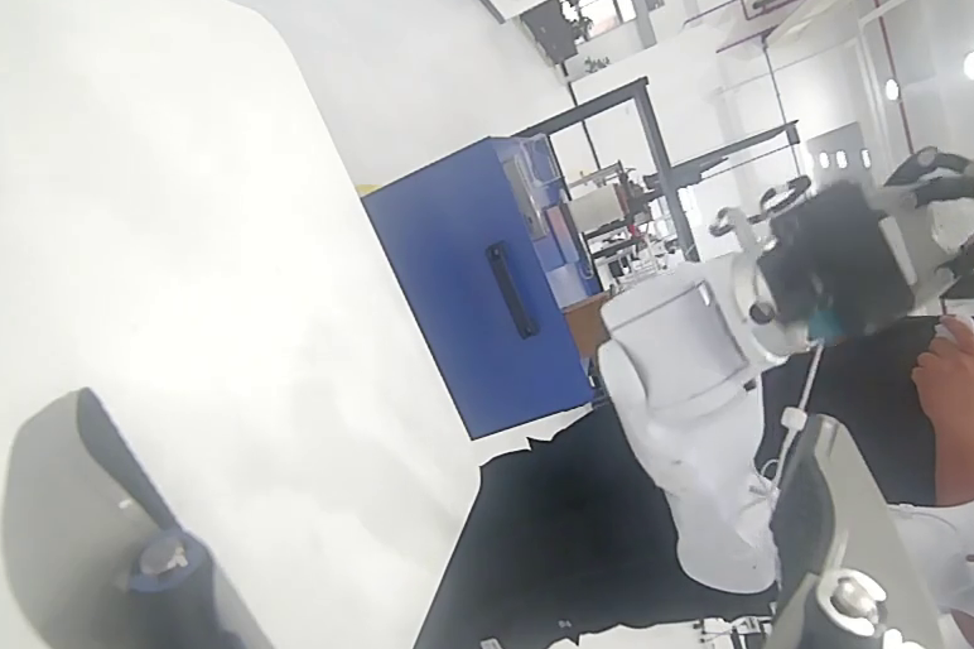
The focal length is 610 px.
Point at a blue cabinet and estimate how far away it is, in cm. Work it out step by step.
Location: (483, 287)
Edges: (448, 156), (564, 412)
Size in pixels = sqrt((564 - 448)^2 + (412 - 156)^2) = 281 px
Real size ≈ 40.1 cm
Depth = focal length * real size / size in pixels = 610 * 40.1 / 281 = 87.0 cm
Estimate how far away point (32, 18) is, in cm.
35.0
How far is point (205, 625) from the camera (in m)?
0.071
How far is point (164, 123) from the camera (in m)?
0.439
